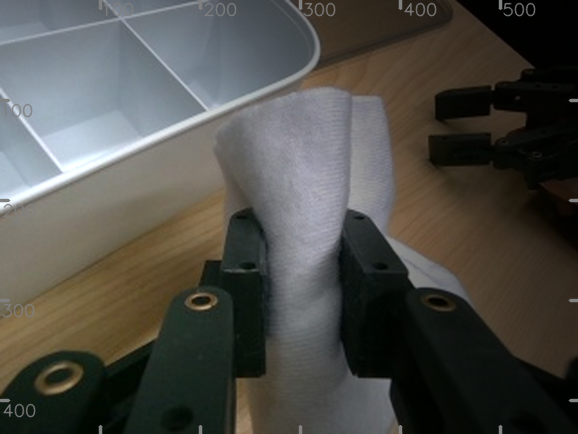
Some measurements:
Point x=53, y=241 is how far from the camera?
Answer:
roughly 17.1 cm
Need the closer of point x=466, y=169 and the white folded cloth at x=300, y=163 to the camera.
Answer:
the white folded cloth at x=300, y=163
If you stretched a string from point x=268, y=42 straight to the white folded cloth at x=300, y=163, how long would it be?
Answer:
roughly 20.5 cm
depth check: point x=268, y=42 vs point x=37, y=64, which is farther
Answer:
point x=268, y=42
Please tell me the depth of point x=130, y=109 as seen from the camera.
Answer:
roughly 27.2 cm
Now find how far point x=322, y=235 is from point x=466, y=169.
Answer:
roughly 35.4 cm
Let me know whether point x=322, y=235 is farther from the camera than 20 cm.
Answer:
no
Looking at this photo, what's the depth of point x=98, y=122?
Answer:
roughly 27.0 cm
